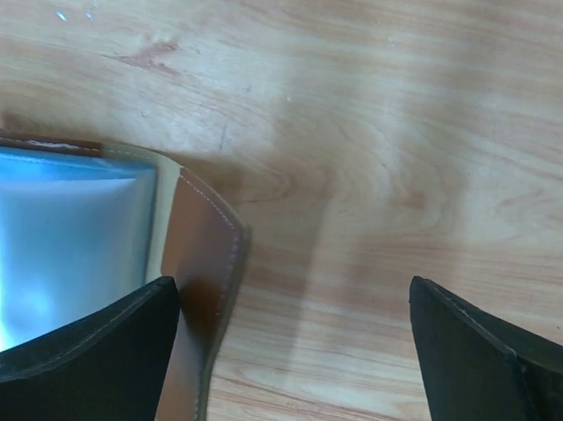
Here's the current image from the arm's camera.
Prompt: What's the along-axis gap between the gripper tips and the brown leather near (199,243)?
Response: Estimated 0.3in.

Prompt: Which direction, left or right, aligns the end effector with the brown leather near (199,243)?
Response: From what I can see, left.

